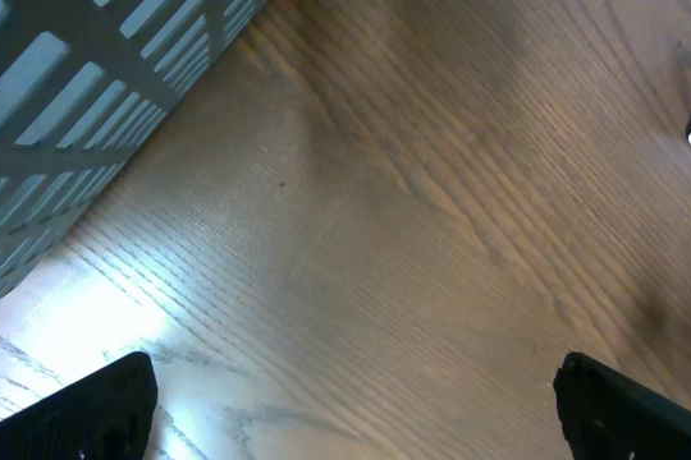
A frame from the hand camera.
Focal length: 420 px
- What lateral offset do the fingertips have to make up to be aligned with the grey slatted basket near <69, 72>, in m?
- 0.08 m to the left
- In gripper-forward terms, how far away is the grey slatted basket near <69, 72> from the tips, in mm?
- 47 mm
